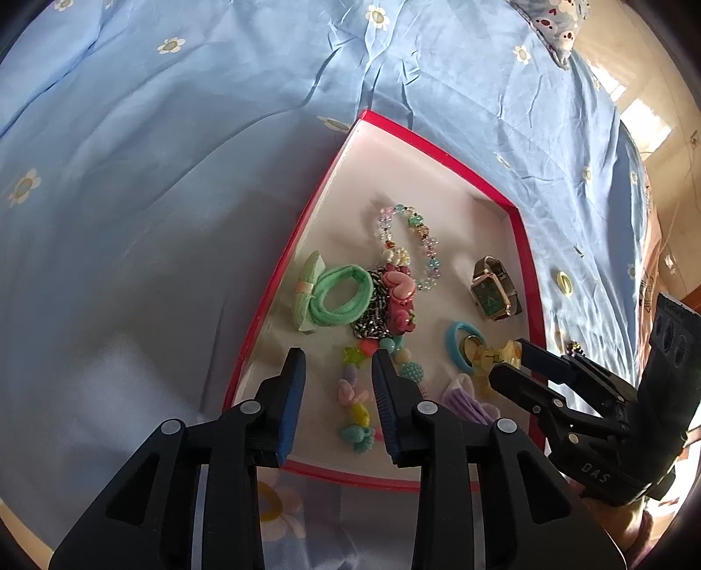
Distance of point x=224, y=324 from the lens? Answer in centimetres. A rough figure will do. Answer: 12 cm
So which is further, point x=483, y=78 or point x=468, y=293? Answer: point x=483, y=78
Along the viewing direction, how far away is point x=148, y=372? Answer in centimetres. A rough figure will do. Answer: 10 cm
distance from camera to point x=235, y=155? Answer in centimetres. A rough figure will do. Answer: 16 cm
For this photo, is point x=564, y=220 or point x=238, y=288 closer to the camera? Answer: point x=238, y=288
